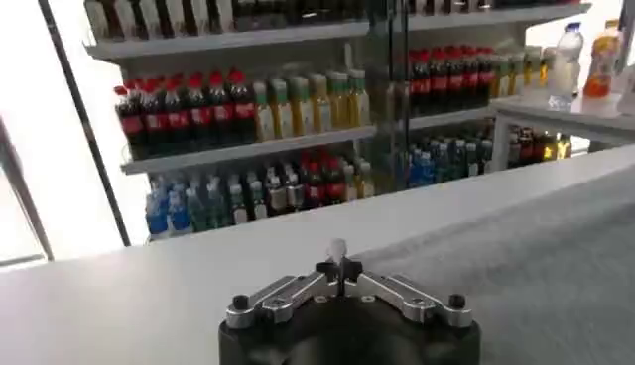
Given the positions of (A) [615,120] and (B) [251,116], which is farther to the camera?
(B) [251,116]

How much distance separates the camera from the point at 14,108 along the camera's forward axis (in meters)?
1.485

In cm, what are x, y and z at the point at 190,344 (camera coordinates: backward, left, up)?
(-25.2, 9.9, -12.2)

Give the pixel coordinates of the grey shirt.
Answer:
(517,268)

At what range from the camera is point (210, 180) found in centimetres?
122.8

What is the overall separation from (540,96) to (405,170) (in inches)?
18.96

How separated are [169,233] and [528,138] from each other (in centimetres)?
153.2

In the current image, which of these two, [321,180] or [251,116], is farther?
[321,180]

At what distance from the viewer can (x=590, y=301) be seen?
251 mm

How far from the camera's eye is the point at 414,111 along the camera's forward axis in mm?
1281

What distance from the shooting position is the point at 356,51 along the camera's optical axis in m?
1.497

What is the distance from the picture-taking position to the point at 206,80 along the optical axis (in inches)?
45.96

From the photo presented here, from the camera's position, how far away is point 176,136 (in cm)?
108.7

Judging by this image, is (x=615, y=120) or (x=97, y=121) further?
(x=97, y=121)

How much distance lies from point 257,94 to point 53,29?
0.557 m

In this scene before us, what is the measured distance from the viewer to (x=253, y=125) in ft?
3.757

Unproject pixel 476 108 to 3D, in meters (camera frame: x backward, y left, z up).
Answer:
(-1.305, -0.633, 0.312)

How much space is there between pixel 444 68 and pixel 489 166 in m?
0.466
